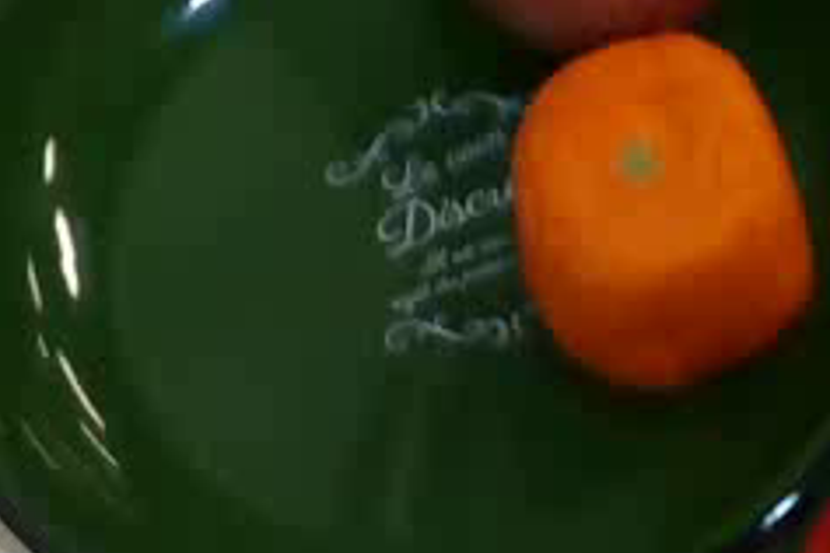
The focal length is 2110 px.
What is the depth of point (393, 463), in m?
0.45
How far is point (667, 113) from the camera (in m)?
0.41
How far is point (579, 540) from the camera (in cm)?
43.5
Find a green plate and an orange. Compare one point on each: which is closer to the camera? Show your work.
Green plate: pixel (239, 365), depth ≈ 46.3 cm
Orange: pixel (660, 208), depth ≈ 40.7 cm
Comparison: 40.7 < 46.3
Closer to the camera: orange
